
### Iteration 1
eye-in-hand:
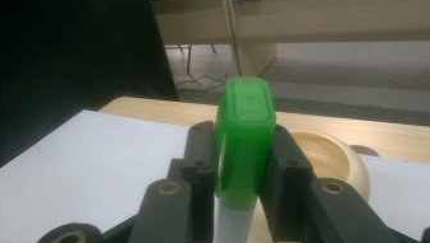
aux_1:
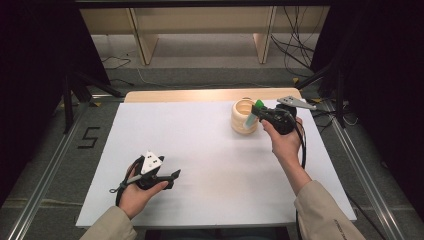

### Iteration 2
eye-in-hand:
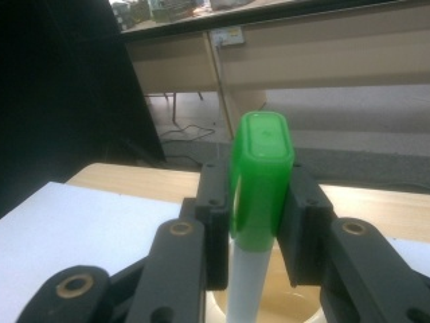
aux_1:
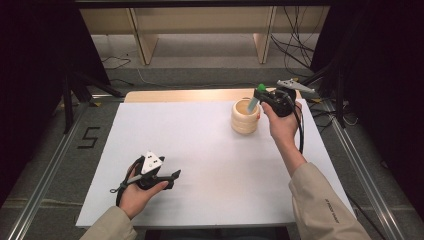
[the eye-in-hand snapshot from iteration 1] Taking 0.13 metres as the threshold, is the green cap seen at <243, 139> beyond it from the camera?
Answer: No.
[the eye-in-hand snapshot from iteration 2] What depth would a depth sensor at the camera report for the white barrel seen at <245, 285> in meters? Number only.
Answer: 0.122
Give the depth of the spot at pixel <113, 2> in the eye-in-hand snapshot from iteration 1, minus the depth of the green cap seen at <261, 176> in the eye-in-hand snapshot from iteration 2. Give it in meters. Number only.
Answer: 1.151
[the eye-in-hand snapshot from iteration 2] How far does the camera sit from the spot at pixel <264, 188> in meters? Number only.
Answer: 0.084
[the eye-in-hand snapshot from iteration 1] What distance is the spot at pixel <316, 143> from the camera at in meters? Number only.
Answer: 0.235
